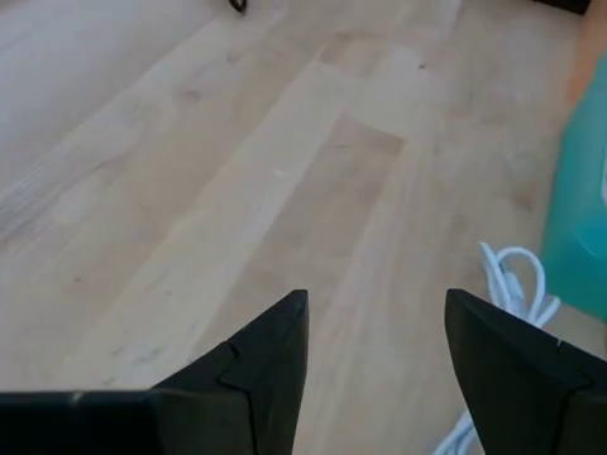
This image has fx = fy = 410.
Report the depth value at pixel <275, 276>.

21 centimeters.

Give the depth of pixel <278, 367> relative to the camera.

7 centimeters.

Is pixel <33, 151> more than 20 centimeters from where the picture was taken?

Yes.

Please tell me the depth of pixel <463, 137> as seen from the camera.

29 centimeters.

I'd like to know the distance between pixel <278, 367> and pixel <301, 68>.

29 centimeters.

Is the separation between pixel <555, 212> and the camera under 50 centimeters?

Yes.

